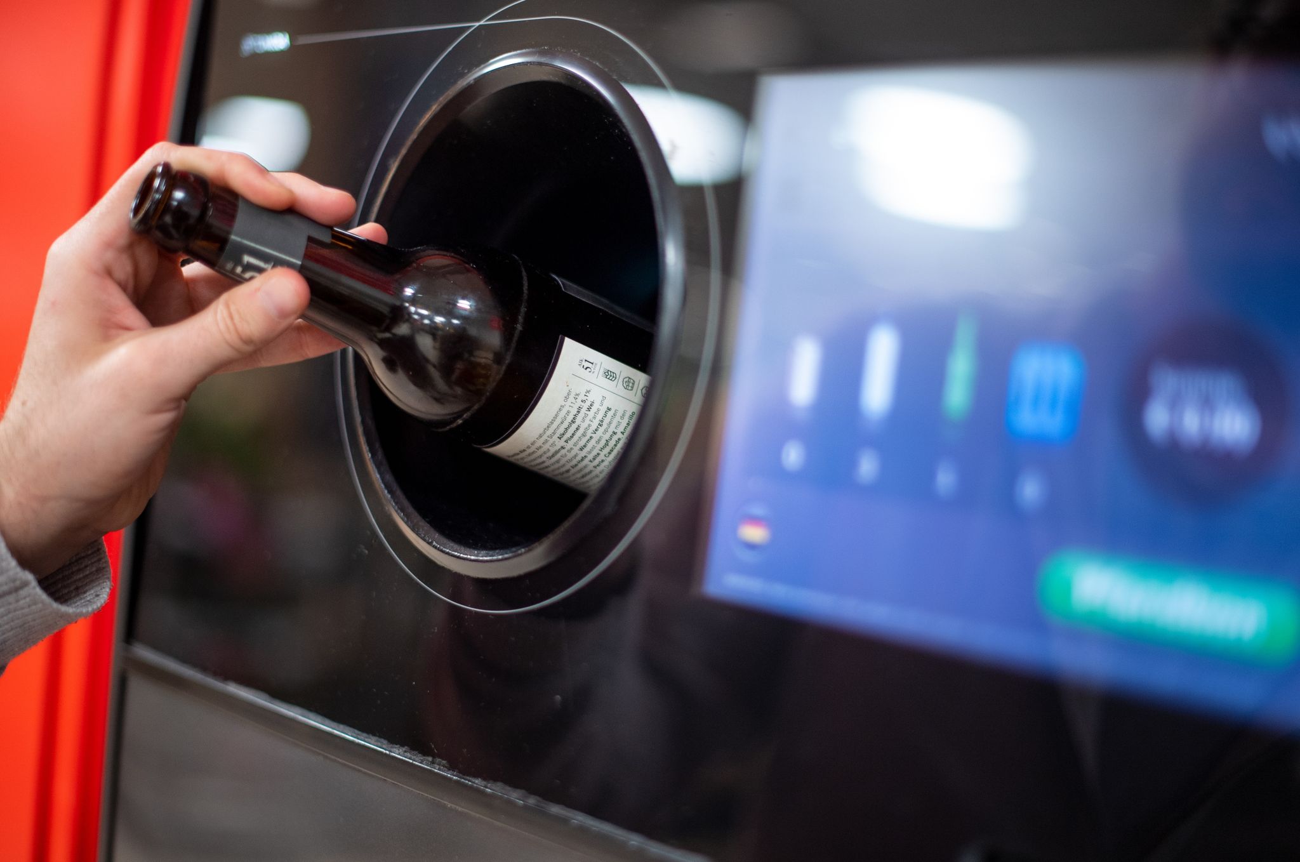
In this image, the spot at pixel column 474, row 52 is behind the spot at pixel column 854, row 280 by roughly 8.1cm.
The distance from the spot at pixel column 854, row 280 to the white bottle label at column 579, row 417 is 10.5cm.
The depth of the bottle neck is 34.0cm.
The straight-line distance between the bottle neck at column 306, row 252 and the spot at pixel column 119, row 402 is 7.5cm.
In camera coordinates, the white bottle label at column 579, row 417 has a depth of 34.2cm.
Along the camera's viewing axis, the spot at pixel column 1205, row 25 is 24.3cm out.
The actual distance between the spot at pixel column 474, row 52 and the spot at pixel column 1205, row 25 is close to 22.1cm.
